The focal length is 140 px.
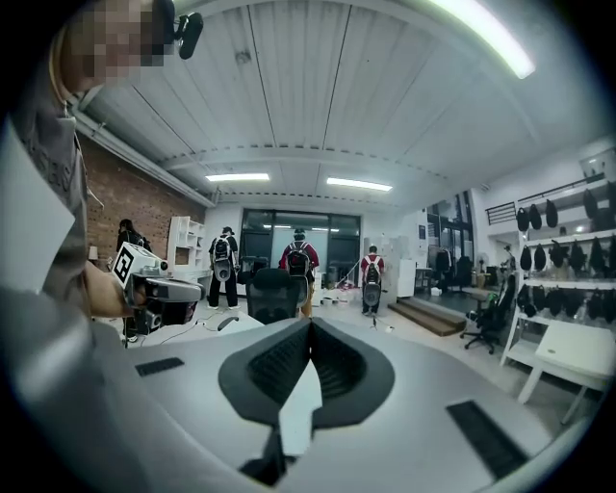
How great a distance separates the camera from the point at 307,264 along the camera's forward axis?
2.12 m

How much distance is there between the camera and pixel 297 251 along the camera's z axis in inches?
84.14

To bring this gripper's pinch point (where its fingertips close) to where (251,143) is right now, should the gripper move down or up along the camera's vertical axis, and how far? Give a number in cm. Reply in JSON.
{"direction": "up", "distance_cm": 167.7}

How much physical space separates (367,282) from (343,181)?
79.08 inches

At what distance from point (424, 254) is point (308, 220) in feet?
12.70

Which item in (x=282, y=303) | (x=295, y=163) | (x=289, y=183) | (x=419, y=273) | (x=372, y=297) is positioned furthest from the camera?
(x=419, y=273)

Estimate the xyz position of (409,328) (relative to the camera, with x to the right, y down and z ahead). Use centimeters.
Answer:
(178.2, 148.4, 215.8)

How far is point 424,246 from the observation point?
12.979 feet

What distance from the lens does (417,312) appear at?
2601 mm

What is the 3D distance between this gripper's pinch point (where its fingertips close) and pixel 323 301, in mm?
3833

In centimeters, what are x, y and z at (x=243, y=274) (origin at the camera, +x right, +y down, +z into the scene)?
(-196.8, 78.8, 391.1)

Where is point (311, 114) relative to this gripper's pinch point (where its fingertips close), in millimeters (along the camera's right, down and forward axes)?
(3, -1664, 1288)

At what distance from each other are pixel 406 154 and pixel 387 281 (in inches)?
114.00

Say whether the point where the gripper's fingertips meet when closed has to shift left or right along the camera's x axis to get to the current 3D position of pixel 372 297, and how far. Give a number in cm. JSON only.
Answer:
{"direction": "right", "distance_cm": 127.2}

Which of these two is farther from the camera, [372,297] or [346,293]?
[346,293]

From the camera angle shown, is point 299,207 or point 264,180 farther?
point 299,207

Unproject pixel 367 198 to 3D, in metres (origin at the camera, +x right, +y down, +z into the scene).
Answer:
(1.545, -1.355, 3.802)

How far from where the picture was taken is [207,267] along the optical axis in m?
3.53

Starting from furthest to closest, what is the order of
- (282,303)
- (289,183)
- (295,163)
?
(289,183)
(295,163)
(282,303)

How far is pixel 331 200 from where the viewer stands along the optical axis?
13.263ft

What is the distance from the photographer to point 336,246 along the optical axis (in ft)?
14.02

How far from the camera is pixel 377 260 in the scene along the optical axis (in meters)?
2.96

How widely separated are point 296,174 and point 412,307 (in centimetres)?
393.8

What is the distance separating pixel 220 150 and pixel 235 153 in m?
0.31

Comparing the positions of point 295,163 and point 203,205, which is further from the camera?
point 203,205

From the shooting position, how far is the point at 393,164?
6.983 ft

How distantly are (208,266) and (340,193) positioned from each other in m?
4.10
